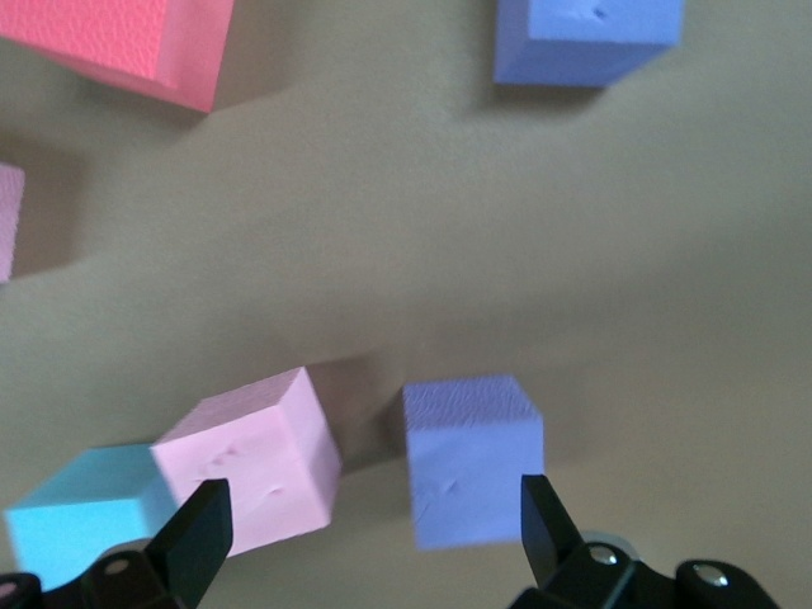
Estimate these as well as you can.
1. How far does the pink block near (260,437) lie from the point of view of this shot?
22 cm
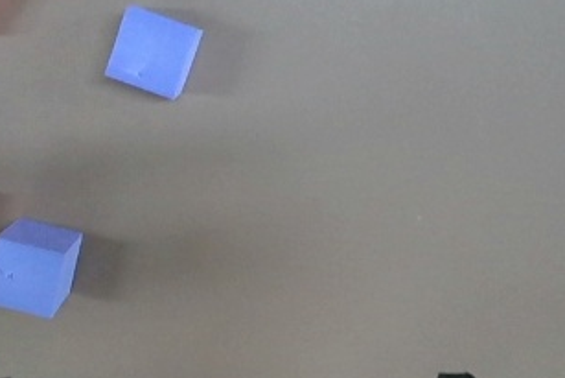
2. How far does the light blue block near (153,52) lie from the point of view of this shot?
57 cm
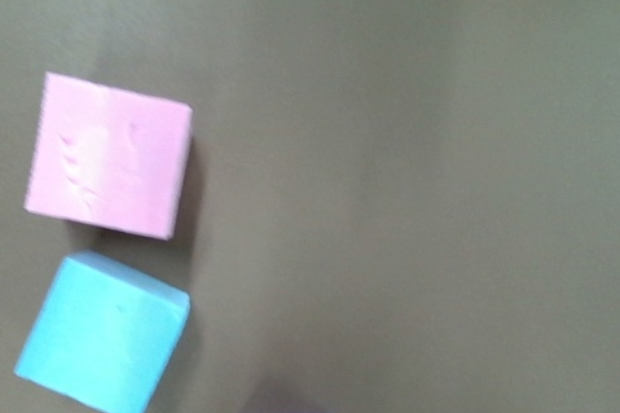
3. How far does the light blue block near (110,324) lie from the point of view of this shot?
23 cm
